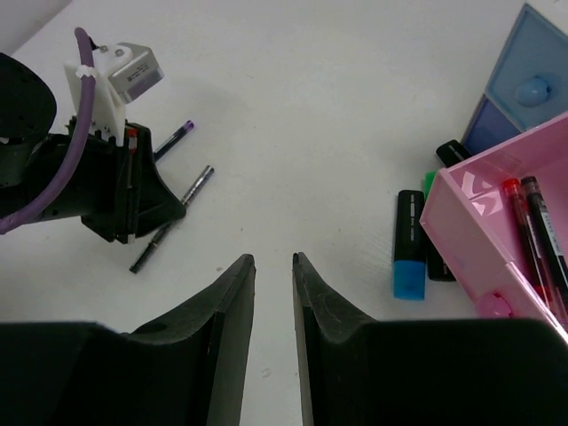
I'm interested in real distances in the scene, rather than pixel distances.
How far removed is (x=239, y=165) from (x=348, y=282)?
178 millimetres

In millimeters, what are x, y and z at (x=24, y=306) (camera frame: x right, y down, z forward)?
(-283, 99, 375)

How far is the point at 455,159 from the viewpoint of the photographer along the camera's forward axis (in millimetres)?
342

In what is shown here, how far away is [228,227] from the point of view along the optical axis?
36.9 centimetres

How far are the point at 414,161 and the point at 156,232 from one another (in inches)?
11.22

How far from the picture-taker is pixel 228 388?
0.10 m

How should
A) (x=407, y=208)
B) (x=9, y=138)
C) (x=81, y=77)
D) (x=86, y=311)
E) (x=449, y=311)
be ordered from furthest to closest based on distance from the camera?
(x=86, y=311), (x=407, y=208), (x=449, y=311), (x=81, y=77), (x=9, y=138)

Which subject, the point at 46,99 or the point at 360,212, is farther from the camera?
the point at 360,212

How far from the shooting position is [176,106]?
0.45 m

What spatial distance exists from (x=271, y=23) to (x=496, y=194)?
0.38 meters

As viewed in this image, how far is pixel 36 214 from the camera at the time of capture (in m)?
0.23

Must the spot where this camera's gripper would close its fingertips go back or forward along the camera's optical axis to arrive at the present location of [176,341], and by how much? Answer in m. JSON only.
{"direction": "back", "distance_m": 0.092}

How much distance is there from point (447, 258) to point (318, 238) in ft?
0.46

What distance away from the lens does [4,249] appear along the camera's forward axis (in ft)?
1.34

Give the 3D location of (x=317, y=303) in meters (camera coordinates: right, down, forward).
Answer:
(0.008, 0.023, 0.090)

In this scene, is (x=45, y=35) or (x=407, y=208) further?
(x=45, y=35)

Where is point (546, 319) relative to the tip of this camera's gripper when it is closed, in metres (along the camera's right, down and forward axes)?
(0.121, 0.027, 0.005)

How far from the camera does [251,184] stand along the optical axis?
1.264 ft

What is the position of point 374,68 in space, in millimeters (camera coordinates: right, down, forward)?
(106, -177, 419)

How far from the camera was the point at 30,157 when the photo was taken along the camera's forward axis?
0.635 ft

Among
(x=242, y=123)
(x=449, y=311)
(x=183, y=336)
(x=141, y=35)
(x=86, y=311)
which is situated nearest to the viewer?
(x=183, y=336)

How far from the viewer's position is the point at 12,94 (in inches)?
6.79

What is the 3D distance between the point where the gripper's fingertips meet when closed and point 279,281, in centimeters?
19.3

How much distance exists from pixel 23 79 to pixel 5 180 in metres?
0.06

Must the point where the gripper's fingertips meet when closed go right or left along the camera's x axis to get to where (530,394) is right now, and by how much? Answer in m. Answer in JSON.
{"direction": "right", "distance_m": 0.026}

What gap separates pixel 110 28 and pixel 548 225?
621 mm

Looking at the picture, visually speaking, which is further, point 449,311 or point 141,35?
point 141,35
